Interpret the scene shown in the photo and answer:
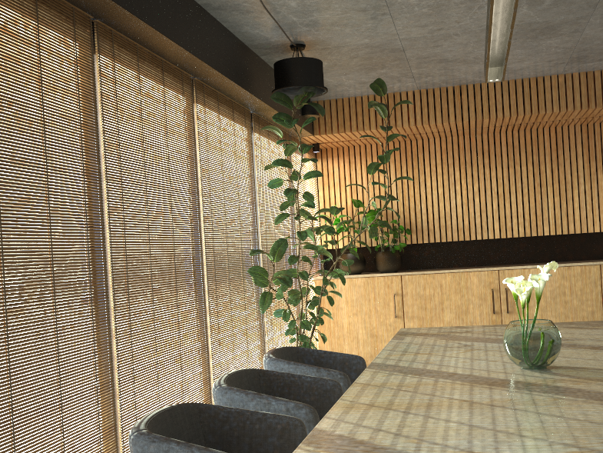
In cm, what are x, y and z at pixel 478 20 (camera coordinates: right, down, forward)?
(151, -176, 584)

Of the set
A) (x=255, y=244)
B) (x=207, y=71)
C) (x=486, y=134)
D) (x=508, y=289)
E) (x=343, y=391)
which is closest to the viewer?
(x=343, y=391)

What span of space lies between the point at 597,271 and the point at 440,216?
215 cm

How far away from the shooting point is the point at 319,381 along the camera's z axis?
13.3 feet

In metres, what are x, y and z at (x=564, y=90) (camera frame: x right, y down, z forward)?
(3.06, -1.58, 7.86)

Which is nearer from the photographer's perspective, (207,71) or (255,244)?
(207,71)

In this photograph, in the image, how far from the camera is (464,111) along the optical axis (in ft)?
26.7

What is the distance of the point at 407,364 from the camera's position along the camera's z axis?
12.6 ft

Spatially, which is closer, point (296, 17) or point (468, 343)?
point (468, 343)

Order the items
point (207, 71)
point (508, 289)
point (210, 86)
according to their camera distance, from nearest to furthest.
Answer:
point (207, 71) < point (210, 86) < point (508, 289)

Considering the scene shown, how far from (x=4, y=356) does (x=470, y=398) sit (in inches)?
83.2

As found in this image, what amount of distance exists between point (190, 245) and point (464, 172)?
16.2ft

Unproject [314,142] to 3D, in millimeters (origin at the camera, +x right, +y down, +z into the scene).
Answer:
(177, -1112, 9119)

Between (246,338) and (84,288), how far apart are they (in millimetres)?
2751

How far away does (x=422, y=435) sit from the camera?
2.35 meters

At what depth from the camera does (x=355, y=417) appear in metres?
2.69

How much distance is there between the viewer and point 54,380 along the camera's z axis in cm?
351

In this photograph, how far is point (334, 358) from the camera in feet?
16.1

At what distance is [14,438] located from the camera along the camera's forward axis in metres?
3.20

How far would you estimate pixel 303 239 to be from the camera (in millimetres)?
6581

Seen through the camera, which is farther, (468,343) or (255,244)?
(255,244)

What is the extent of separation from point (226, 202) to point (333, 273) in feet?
6.13

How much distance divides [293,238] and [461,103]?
2833 mm
